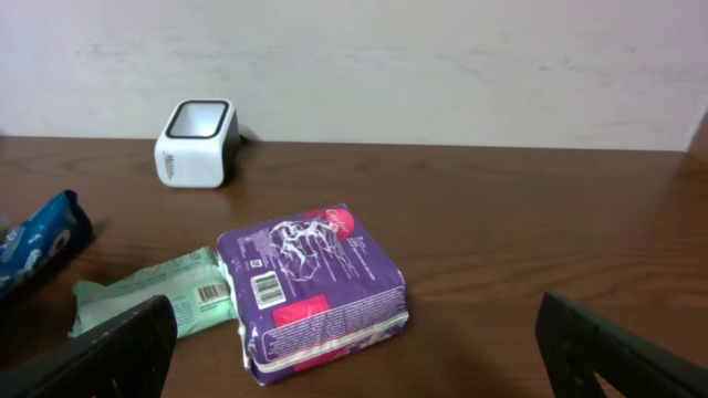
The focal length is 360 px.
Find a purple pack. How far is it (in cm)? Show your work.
Location: (318, 287)
Endpoints: (238, 310), (399, 270)
Span in the image = √((399 − 238)² + (310 − 270)²) = 166 px
True span ≈ 11.4 cm
Depth = focal length × true span / span in the image = 360 × 11.4 / 166 = 24.7 cm
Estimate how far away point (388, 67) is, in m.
0.534
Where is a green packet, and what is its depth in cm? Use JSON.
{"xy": [188, 278], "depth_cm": 28.5}
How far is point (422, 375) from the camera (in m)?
0.253
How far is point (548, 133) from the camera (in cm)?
58.0
